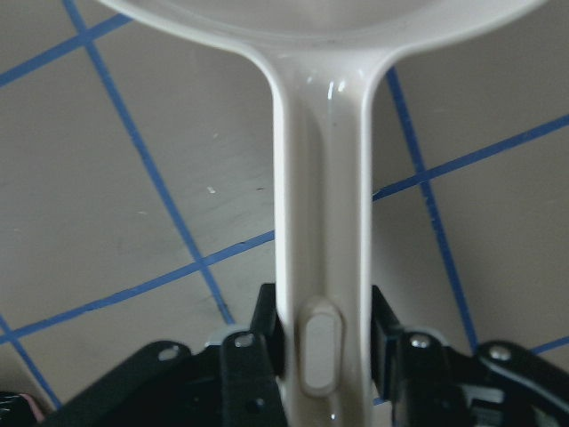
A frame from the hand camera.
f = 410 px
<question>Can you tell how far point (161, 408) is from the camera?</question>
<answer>97 millimeters</answer>
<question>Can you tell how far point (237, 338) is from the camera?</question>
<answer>107 millimeters</answer>
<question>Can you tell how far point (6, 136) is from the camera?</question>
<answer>381 millimeters</answer>
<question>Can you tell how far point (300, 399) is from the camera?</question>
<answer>143 millimeters</answer>
